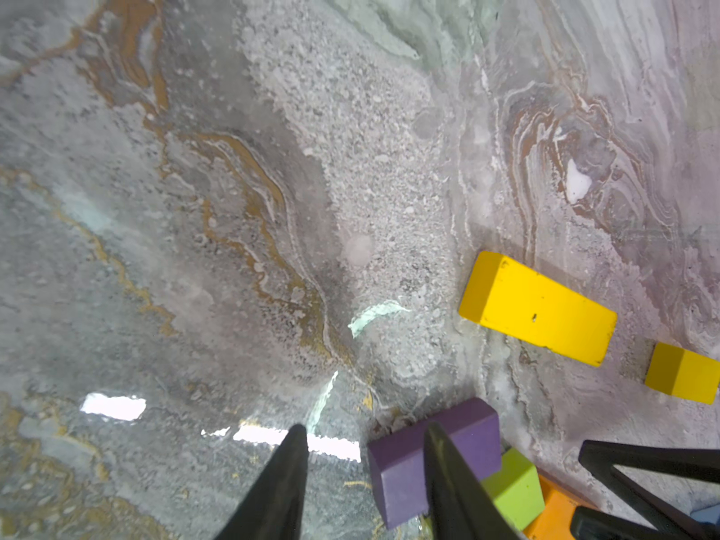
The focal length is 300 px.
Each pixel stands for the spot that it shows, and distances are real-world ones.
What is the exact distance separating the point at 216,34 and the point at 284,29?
0.070 feet

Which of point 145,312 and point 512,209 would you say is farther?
point 512,209

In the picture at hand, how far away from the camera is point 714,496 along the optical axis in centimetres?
26.9

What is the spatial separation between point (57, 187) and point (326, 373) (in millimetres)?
100

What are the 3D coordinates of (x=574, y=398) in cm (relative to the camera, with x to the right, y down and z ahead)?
(12.8, 7.2, 17.9)

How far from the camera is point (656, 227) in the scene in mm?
187

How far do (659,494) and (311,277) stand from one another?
322mm

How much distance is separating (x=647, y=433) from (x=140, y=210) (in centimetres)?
32.6

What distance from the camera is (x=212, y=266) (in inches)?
4.03

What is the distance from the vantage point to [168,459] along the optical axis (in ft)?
0.347

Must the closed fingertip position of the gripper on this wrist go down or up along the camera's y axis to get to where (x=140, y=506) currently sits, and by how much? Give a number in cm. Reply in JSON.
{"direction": "down", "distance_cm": 2.6}

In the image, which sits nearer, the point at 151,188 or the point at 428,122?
the point at 151,188

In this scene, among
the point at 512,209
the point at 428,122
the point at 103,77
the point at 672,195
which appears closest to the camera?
the point at 103,77

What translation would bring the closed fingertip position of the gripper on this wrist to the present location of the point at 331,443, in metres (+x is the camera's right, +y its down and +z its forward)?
(-0.014, 0.018, 0.031)

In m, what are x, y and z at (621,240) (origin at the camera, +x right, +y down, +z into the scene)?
(0.155, -0.016, 0.176)

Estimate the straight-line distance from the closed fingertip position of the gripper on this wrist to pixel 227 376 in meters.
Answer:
0.052

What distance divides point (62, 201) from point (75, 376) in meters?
0.049

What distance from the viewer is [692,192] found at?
0.643 feet

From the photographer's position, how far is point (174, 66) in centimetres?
9.1

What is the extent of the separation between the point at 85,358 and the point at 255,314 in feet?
0.163

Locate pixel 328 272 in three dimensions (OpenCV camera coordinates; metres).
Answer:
(-0.012, 0.001, 0.117)

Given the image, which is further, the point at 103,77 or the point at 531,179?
the point at 531,179

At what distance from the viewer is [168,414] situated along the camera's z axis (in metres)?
0.104

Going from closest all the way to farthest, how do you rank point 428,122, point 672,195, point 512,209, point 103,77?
point 103,77
point 428,122
point 512,209
point 672,195

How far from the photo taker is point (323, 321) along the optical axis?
0.118m

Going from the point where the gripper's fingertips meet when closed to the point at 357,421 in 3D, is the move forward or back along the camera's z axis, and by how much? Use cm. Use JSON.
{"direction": "forward", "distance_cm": 3.4}

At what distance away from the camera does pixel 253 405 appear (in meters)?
0.113
